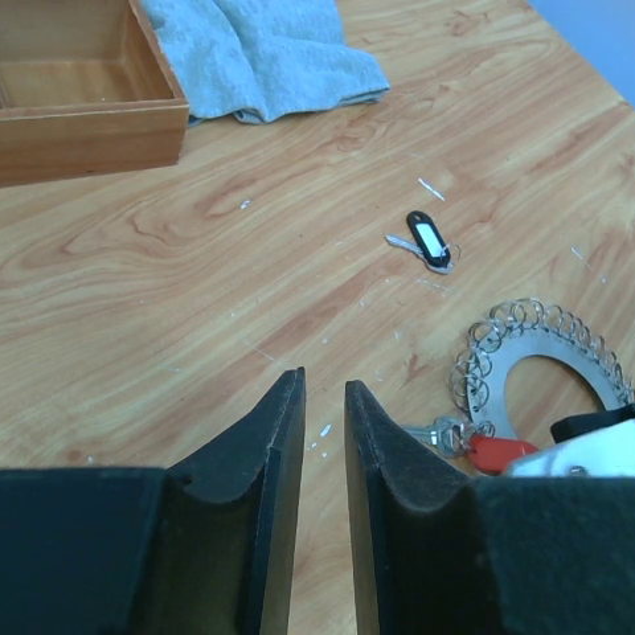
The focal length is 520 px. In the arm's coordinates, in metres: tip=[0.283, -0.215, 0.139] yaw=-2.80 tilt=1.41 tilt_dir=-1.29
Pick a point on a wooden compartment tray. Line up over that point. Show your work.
Wooden compartment tray: pixel (80, 72)
Where the gripper would land: (235, 482)
Gap right in the image ≈ -0.129 m
Gap up in the image ≈ 0.237 m
Image right, in the arm's axes = (cos(yaw), sin(yaw)) = (cos(-2.80), sin(-2.80)) = (-0.942, -0.335)
Image up, in the arm's axes = (-sin(yaw), cos(yaw)) = (0.335, -0.942)
Move = gap right · image right + gap up · image up = -0.129 · (-0.942, -0.335) + 0.237 · (0.335, -0.942) = (0.201, -0.180) m
Goal = tip + move = (0.283, -0.215) + (0.201, -0.180) = (0.484, -0.395) m
Distance to move = √(0.201² + (-0.180)²) = 0.270 m
Lined up already (within 0.02 m)? 0.270 ≥ 0.02, so no
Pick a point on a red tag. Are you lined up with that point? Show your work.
Red tag: pixel (494, 453)
Where the gripper would land: (235, 482)
Gap right in the image ≈ 0.148 m
Gap up in the image ≈ 0.029 m
Image right, in the arm's axes = (cos(yaw), sin(yaw)) = (cos(-2.80), sin(-2.80)) = (-0.942, -0.335)
Image up, in the arm's axes = (-sin(yaw), cos(yaw)) = (0.335, -0.942)
Move = gap right · image right + gap up · image up = 0.148 · (-0.942, -0.335) + 0.029 · (0.335, -0.942) = (-0.130, -0.077) m
Goal = tip + move = (0.283, -0.215) + (-0.130, -0.077) = (0.153, -0.292) m
Distance to move = √((-0.130)² + (-0.077)²) = 0.151 m
Lined up (within 0.02 m)? 0.151 ≥ 0.02, so no
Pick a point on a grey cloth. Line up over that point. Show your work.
Grey cloth: pixel (255, 60)
Where the gripper would land: (235, 482)
Gap right in the image ≈ -0.023 m (as if seen from straight overhead; perspective puts the point's pixel right of the landing spot)
Gap up in the image ≈ 0.282 m
Image right, in the arm's axes = (cos(yaw), sin(yaw)) = (cos(-2.80), sin(-2.80)) = (-0.942, -0.335)
Image up, in the arm's axes = (-sin(yaw), cos(yaw)) = (0.335, -0.942)
Move = gap right · image right + gap up · image up = -0.023 · (-0.942, -0.335) + 0.282 · (0.335, -0.942) = (0.116, -0.258) m
Goal = tip + move = (0.283, -0.215) + (0.116, -0.258) = (0.399, -0.473) m
Distance to move = √(0.116² + (-0.258)²) = 0.283 m
Lined up already (within 0.02 m)? 0.283 ≥ 0.02, so no
